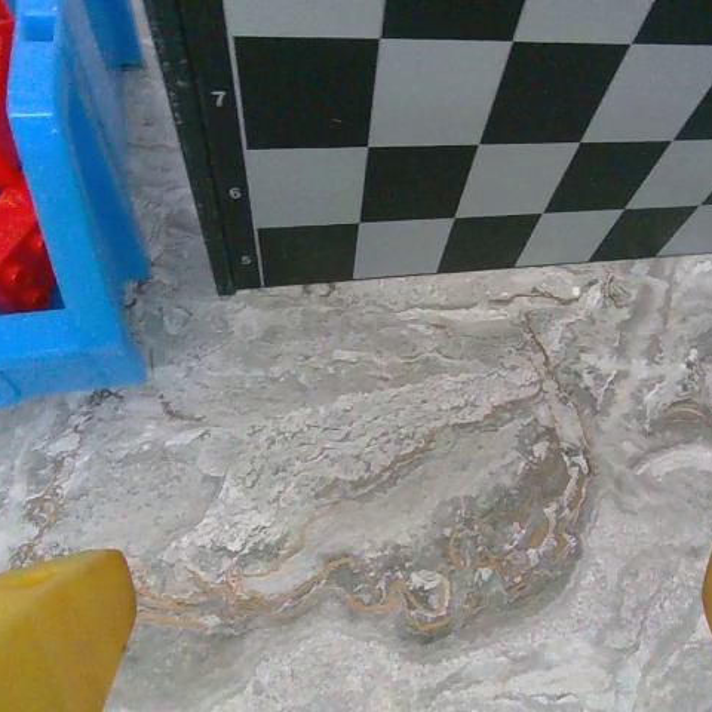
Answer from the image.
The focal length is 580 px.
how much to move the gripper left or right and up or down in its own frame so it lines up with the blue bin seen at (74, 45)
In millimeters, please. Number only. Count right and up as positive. [-102, 83]
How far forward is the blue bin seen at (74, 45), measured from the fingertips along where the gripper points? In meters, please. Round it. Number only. 0.13
